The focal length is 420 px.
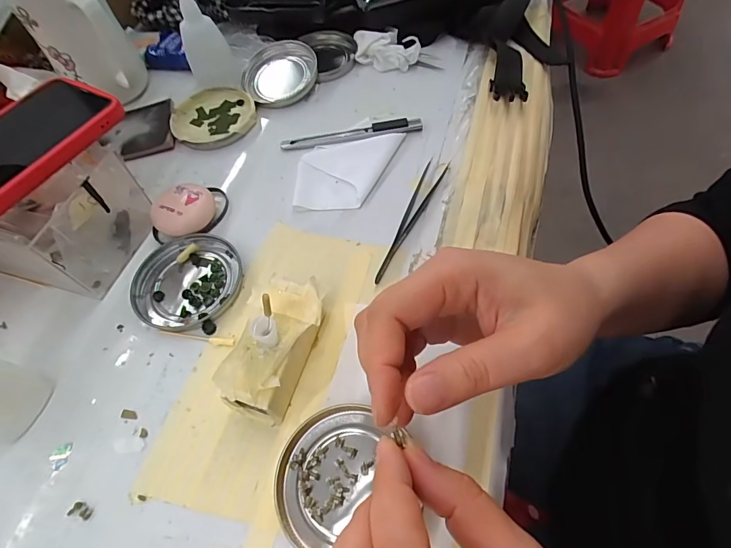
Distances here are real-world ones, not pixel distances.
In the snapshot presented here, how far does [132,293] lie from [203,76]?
25.4 centimetres

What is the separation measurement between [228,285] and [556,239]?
3.968ft

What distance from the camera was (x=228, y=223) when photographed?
340mm

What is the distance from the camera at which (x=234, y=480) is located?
240 millimetres

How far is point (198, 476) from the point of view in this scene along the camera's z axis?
243mm

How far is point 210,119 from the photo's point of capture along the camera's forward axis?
1.351 feet

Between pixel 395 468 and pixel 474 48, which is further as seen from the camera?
pixel 474 48

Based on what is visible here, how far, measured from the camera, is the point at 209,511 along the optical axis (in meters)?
0.233

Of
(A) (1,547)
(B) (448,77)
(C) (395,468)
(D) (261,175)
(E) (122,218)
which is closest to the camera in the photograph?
(C) (395,468)

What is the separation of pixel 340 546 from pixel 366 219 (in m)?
0.234

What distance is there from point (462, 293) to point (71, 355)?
0.895 ft

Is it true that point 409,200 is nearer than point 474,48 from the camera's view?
Yes

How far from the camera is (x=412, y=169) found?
0.353 meters

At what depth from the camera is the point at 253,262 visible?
320mm

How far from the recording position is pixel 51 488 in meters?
0.247

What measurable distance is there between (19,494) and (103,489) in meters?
0.053

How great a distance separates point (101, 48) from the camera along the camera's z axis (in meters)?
0.379

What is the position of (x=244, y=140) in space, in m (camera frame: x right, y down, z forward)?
(-0.112, -0.124, 0.389)

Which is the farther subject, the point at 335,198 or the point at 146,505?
the point at 335,198

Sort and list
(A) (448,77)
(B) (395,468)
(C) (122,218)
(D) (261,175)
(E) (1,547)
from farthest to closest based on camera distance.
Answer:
(A) (448,77)
(D) (261,175)
(C) (122,218)
(E) (1,547)
(B) (395,468)

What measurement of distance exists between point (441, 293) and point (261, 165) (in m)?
0.252

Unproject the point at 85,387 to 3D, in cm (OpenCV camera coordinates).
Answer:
(-18.5, 7.5, 27.7)

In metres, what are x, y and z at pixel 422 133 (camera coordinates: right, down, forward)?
(0.051, -0.125, 0.373)
